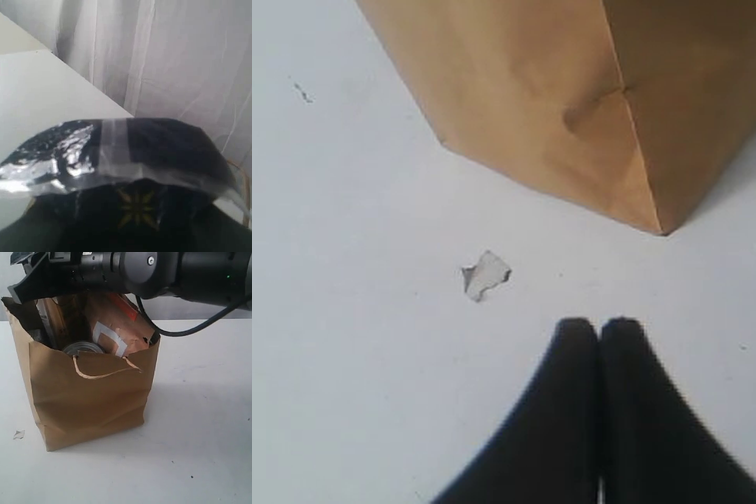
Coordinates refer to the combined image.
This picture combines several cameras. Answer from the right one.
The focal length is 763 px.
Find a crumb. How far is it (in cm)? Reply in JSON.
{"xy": [485, 278], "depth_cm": 32.1}
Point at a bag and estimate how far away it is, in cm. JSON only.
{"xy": [606, 3], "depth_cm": 22.8}
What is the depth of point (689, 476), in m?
0.07
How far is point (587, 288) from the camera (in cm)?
30.3
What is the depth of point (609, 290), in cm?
30.0
